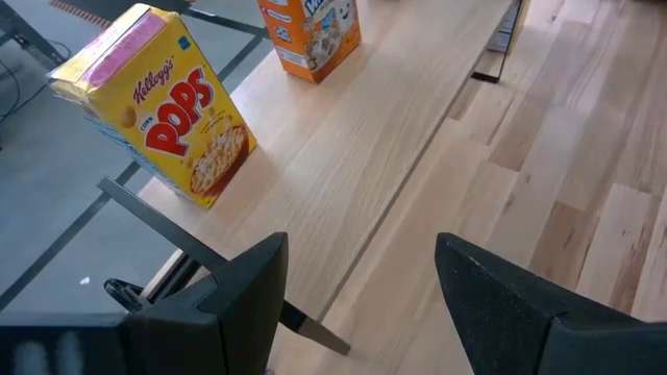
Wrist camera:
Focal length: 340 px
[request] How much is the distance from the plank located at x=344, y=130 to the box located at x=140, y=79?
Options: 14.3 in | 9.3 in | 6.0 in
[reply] 6.0 in
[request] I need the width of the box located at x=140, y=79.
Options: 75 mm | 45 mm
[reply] 75 mm
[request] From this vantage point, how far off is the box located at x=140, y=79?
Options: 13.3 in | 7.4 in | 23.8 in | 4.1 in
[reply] 7.4 in
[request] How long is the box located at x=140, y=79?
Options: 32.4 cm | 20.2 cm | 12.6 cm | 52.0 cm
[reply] 12.6 cm
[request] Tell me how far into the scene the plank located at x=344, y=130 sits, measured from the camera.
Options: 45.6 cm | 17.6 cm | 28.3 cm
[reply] 28.3 cm
